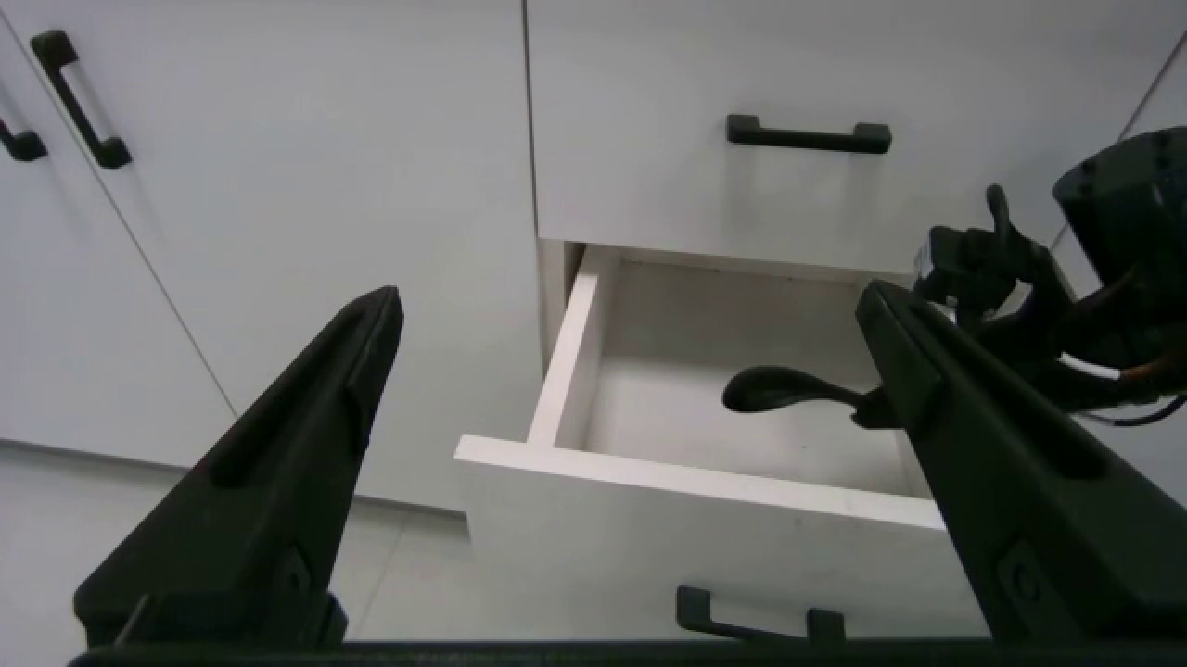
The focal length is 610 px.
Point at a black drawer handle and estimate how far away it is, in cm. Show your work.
Pixel: (872, 138)
Endpoints: (727, 129), (891, 140)
Apparent span = √((891 − 727)² + (140 − 129)²) = 164 px
Real span ≈ 10.1 cm
Distance from the camera = focal length × real span / apparent span = 610 × 10.1 / 164 = 37.6 cm
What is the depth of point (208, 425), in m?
0.720
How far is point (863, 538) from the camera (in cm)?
32.1
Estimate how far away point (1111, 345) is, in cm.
27.1
